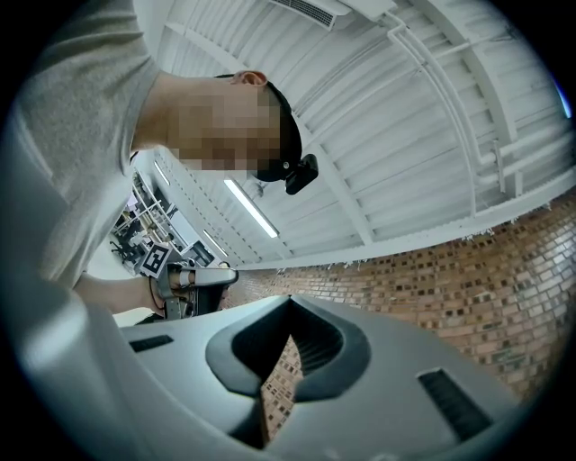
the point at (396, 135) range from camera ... 0.88 m
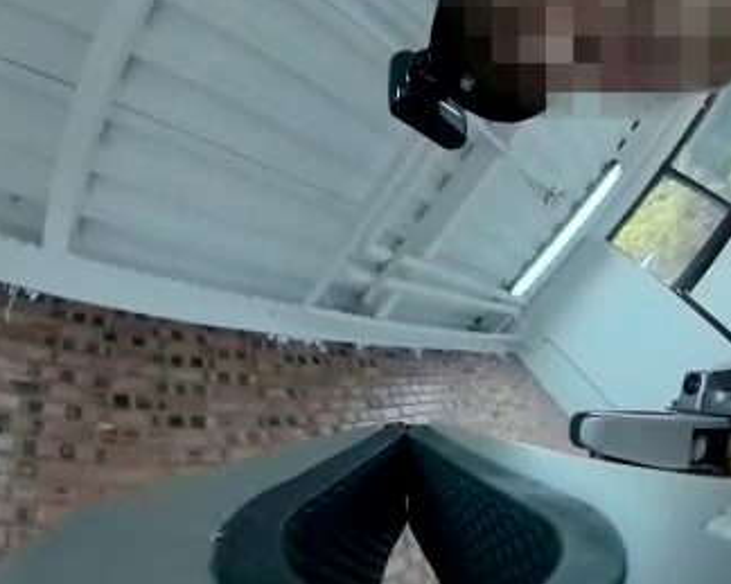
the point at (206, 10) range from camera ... 0.93 m
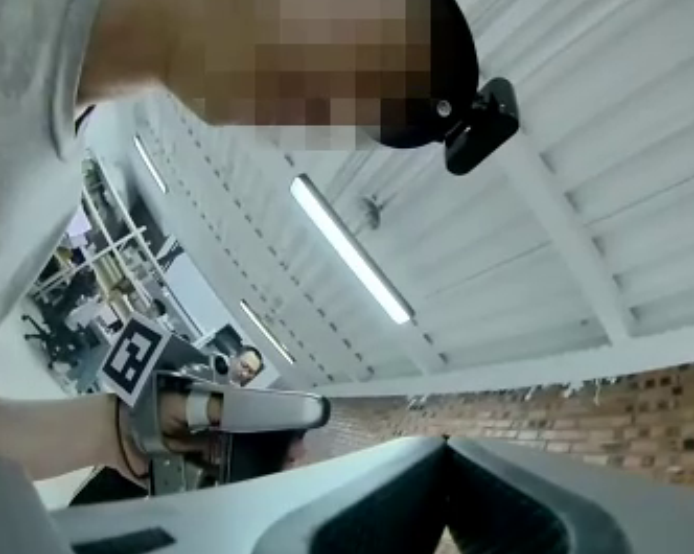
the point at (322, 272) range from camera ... 3.28 m
